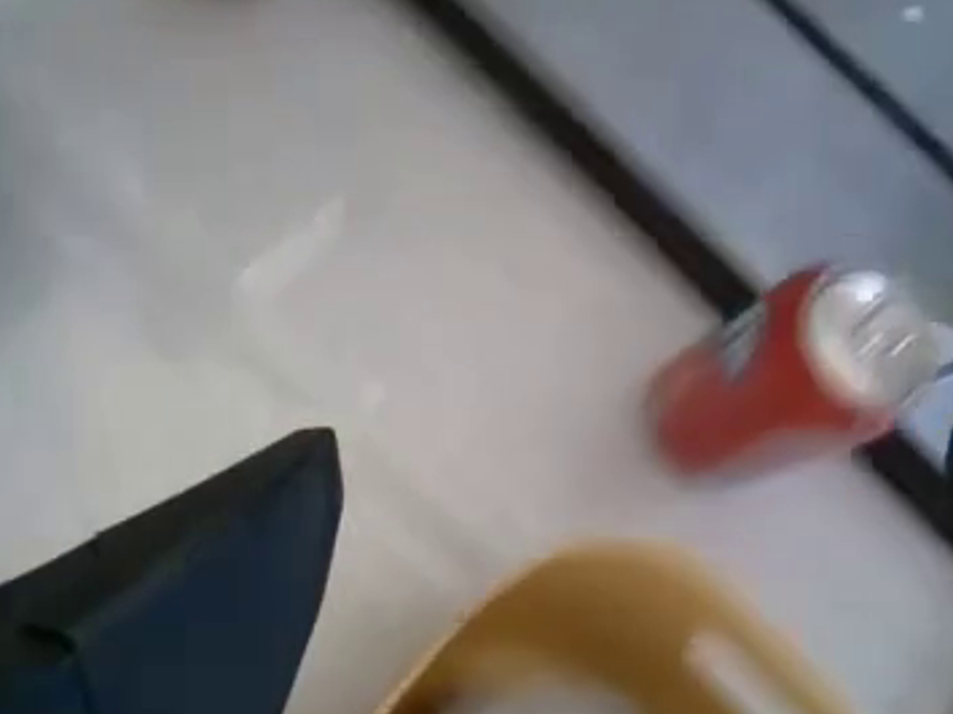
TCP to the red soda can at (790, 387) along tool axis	18 cm
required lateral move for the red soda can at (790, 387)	Right
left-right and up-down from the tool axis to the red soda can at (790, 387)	6 cm right, 7 cm down
